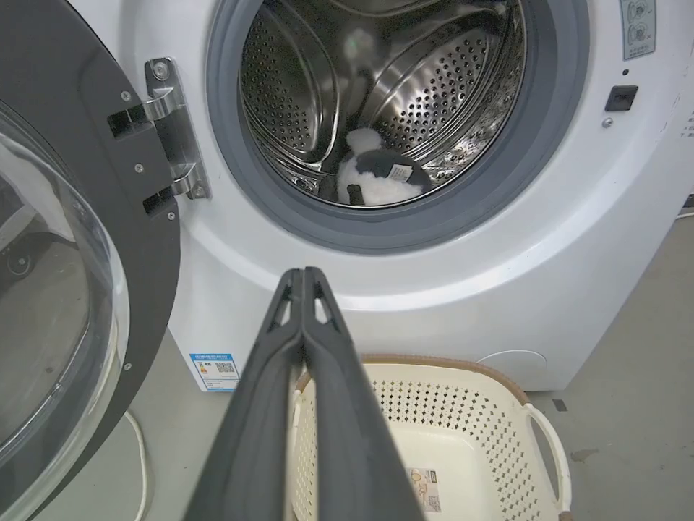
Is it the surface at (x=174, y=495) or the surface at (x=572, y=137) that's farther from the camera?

surface at (x=174, y=495)

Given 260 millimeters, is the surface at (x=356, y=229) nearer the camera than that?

no

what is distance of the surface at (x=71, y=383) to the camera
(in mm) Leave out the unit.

267

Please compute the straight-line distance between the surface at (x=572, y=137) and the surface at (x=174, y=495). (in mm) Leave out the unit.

689

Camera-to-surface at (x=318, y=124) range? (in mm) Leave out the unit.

711

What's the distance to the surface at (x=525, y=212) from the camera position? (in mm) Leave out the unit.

421

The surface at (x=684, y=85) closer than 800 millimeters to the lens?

yes

